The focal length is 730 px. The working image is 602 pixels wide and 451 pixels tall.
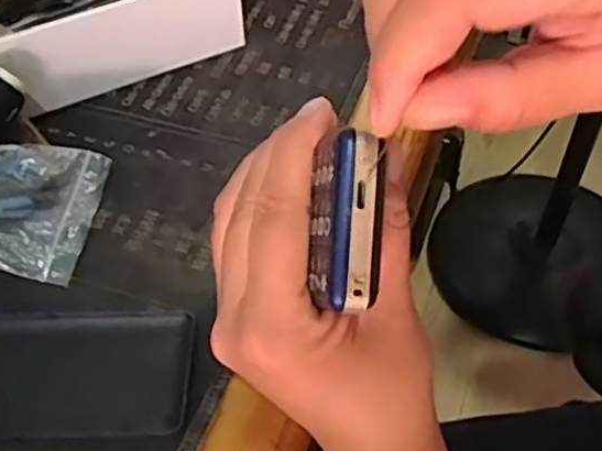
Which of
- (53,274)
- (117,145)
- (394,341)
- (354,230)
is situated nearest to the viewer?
(354,230)

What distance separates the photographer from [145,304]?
0.333 metres

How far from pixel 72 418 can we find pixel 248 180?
0.114 m

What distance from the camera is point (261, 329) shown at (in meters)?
0.235

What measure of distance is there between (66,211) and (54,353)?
0.248 feet

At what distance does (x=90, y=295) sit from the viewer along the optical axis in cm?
33.6

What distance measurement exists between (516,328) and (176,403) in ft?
3.250

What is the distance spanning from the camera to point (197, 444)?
0.286m

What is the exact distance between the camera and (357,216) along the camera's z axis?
0.718 ft

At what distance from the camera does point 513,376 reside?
1159 millimetres

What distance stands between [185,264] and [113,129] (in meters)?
0.106

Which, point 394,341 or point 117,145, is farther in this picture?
point 117,145

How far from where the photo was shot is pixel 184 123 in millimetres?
411

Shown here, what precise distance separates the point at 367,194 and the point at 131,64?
255 millimetres

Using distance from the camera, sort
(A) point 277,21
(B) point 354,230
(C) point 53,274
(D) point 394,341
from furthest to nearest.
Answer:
(A) point 277,21, (C) point 53,274, (D) point 394,341, (B) point 354,230

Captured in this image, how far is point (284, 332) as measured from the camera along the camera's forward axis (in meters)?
0.235

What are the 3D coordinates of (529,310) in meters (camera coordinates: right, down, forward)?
(0.375, 0.140, 1.198)

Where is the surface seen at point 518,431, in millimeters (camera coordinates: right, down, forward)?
(123, 117, 412)

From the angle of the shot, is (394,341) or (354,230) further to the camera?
(394,341)

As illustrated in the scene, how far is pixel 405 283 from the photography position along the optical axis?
10.09 inches

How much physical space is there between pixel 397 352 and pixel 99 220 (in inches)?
6.98

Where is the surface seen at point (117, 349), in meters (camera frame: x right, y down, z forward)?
(-0.076, 0.052, 0.305)

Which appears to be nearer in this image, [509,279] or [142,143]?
[142,143]
